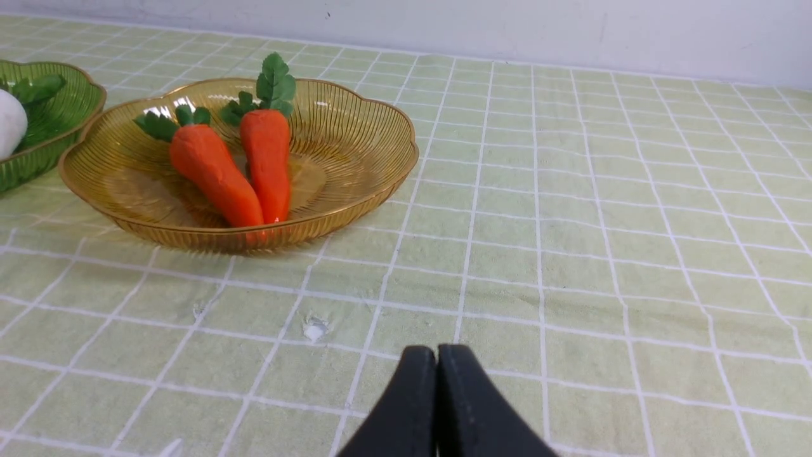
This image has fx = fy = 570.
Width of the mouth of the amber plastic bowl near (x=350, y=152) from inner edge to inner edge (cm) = 23.2
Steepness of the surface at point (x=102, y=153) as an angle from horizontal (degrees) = 48
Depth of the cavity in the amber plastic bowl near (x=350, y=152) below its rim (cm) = 3.7
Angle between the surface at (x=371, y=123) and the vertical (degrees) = 46
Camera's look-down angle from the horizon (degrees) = 34
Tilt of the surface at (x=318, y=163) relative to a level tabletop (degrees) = 2
